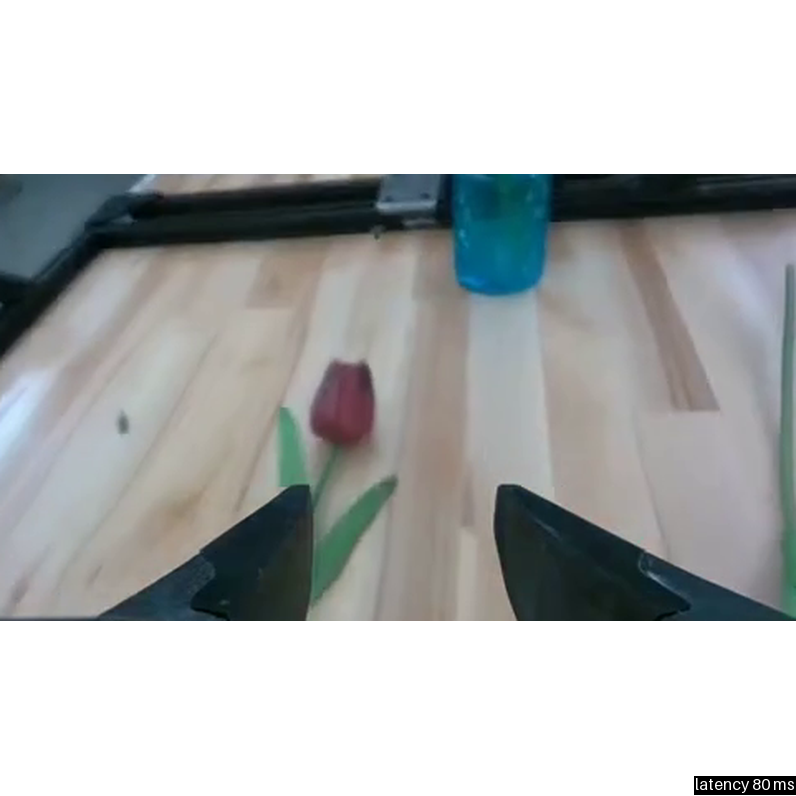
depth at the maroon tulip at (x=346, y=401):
28 cm
